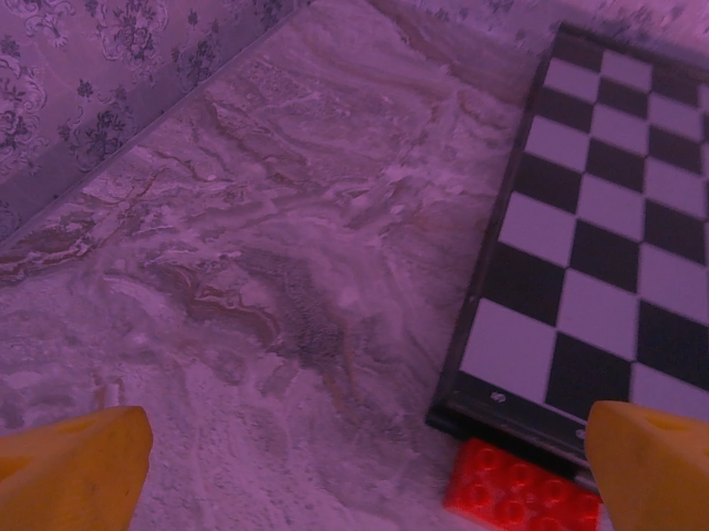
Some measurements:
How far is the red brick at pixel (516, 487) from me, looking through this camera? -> The depth is 0.190 meters.
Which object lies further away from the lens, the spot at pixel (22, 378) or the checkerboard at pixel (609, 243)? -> It would be the checkerboard at pixel (609, 243).
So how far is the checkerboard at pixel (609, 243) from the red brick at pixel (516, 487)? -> Straight line: 0.145 meters.
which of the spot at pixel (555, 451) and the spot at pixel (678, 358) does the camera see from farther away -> the spot at pixel (678, 358)
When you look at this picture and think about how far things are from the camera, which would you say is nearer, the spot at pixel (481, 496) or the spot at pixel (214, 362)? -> The spot at pixel (481, 496), by the look of it.
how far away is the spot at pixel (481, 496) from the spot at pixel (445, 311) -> The distance is about 0.102 meters.
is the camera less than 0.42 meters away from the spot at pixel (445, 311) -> yes
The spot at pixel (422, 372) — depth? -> Estimated at 0.236 meters.
